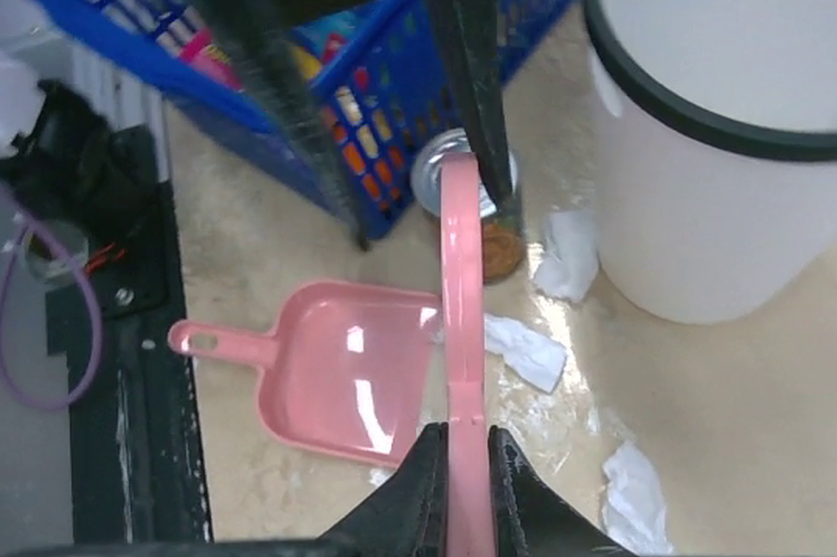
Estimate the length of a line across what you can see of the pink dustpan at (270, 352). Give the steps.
Actual size ≈ 20.4 cm
Edge pixels: (169, 333), (422, 382)
Size in the image = √((422 − 169)² + (382 − 333)²) = 258 px
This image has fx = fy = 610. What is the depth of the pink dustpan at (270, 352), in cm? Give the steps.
Distance from the camera = focal length × actual size ÷ size in the image = 610 × 20.4 ÷ 258 = 48.2 cm
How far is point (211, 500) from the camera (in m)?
0.485
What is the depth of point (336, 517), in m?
0.469
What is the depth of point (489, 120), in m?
0.168
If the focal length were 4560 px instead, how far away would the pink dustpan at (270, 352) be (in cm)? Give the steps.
Distance from the camera = focal length × actual size ÷ size in the image = 4560 × 20.4 ÷ 258 = 360.6 cm
